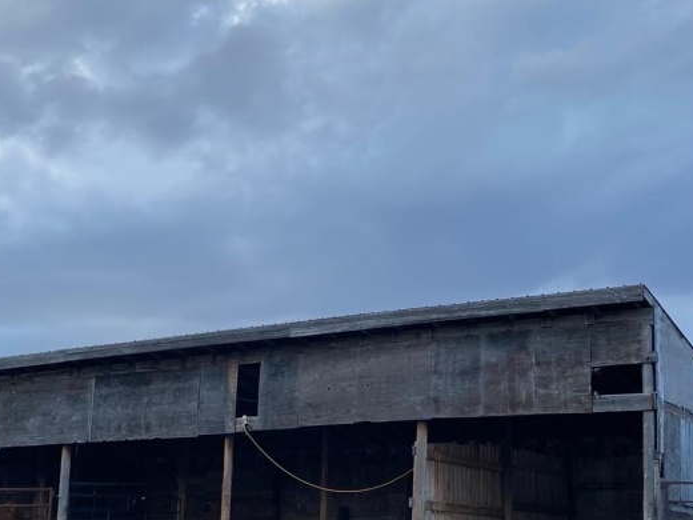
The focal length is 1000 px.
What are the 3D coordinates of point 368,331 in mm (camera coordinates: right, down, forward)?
(355, 1168, 16380)

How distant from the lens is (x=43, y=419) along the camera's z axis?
66.7ft

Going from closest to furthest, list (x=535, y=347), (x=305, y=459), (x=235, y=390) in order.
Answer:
(x=535, y=347) → (x=235, y=390) → (x=305, y=459)

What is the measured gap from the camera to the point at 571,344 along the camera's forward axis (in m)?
14.6

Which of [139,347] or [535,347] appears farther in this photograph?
[139,347]

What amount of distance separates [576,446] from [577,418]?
2539mm

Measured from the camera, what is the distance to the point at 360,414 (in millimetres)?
16230

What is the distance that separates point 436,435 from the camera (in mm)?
19464

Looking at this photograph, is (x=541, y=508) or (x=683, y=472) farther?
(x=541, y=508)

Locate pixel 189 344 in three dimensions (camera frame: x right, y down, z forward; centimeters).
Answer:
(-285, 155, 1815)

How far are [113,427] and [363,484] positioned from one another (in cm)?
529

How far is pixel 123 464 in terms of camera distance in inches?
971

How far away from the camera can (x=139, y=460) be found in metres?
24.2

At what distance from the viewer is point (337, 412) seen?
1649 cm

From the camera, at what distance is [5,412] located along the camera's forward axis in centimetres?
2106

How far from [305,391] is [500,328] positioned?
12.1 ft

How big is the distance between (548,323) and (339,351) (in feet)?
12.1

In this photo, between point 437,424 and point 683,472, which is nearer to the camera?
point 683,472

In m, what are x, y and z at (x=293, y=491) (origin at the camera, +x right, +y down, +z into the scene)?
(-1.14, 5.04, 21.67)

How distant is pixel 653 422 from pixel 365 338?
4739mm

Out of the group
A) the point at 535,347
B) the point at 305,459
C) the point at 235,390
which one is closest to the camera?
the point at 535,347

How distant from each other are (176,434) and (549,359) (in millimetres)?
7352

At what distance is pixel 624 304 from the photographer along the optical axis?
14.2m
